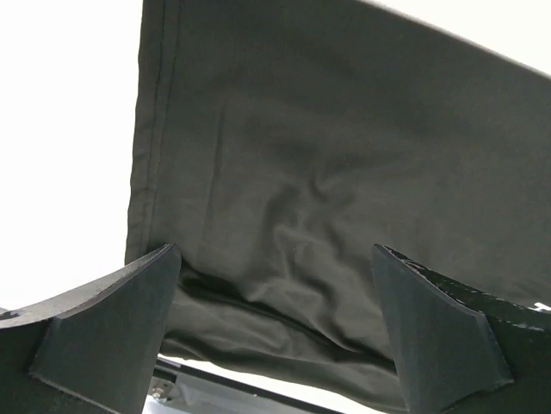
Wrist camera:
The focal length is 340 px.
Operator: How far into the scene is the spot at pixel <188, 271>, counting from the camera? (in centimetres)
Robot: The depth is 24.9 centimetres.
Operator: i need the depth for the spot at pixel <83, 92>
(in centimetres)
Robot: Close to 17.3 centimetres.
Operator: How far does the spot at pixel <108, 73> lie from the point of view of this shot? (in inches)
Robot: Maybe 6.5 inches.
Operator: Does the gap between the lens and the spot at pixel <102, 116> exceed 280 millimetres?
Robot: No.
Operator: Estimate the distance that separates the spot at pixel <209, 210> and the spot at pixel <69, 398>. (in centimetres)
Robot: It's about 14.4 centimetres.
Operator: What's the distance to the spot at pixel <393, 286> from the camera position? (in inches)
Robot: Roughly 4.8 inches from the viewpoint.
